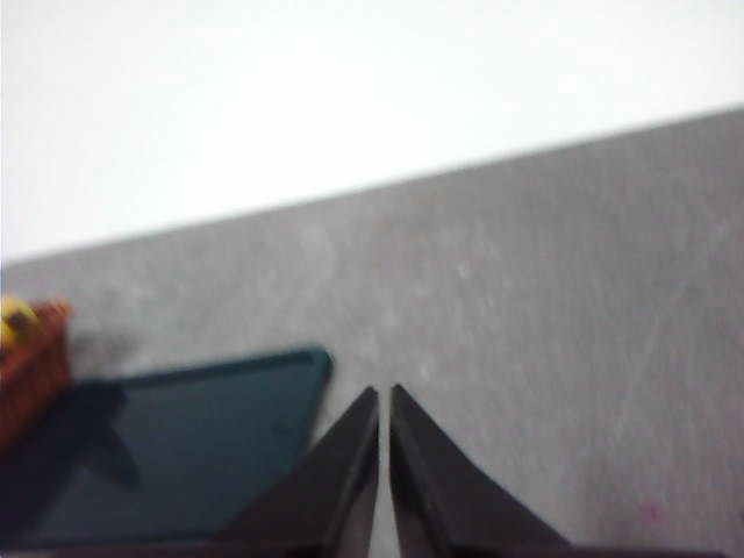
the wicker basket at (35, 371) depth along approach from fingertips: 0.289 m
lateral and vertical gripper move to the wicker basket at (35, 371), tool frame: left 0.298 m, then down 0.167 m
